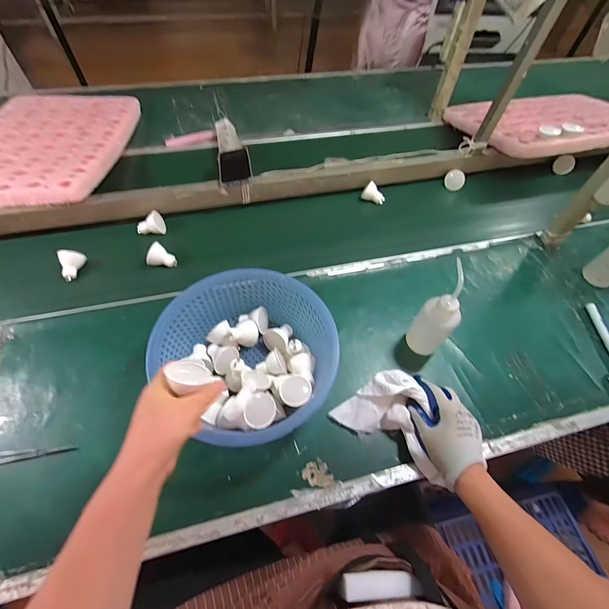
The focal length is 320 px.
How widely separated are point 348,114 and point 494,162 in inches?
18.28

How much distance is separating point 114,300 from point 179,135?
558mm

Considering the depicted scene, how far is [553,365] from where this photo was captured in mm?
592

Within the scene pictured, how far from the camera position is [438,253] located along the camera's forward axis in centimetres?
73.7

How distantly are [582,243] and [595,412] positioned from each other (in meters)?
0.47

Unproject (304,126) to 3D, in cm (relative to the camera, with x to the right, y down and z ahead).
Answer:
(-0.1, -55.5, 101.2)

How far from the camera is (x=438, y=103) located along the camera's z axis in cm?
102.2

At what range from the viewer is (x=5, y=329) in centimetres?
59.0

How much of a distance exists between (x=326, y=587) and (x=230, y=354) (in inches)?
13.10

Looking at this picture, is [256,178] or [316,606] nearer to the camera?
[316,606]

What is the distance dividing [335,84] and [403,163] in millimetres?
567

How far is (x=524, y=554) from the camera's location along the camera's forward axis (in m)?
0.36

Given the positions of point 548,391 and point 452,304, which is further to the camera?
point 548,391

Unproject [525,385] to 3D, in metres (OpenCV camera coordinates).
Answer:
(0.391, 0.144, 0.574)

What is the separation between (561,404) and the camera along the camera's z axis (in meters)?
0.56

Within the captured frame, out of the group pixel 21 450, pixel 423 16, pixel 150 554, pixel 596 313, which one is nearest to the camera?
pixel 150 554

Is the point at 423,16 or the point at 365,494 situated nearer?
the point at 365,494

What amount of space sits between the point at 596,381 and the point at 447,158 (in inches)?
23.71

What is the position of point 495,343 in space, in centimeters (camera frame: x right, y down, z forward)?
(35.7, 7.2, 60.7)

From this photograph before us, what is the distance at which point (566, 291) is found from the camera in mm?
694

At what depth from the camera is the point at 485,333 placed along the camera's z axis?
24.00 inches

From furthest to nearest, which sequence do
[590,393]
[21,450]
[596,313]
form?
[596,313] → [590,393] → [21,450]

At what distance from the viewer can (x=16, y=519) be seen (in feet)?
1.42
